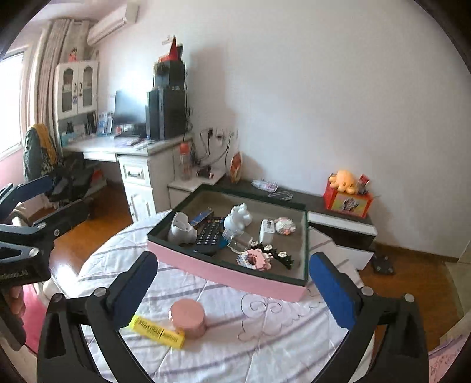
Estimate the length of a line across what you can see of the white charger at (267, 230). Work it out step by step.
Physical size ≈ 5.1 cm
Endpoints: (265, 245), (269, 219)
Apparent size = √((269 - 265)² + (245 - 219)²) = 26 px
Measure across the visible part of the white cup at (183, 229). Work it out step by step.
Physical size ≈ 5.6 cm
Endpoints: (170, 225), (197, 234)
Apparent size = √((197 - 170)² + (234 - 225)²) = 28 px
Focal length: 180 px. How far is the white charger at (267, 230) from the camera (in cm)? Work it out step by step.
Depth = focal length × physical size / apparent size = 180 × 5.1 / 26 = 35.3 cm
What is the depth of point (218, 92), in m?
1.172
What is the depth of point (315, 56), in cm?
84.2
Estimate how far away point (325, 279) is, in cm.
8.2
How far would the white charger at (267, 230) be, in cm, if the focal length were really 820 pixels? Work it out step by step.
Depth = focal length × physical size / apparent size = 820 × 5.1 / 26 = 160.8 cm
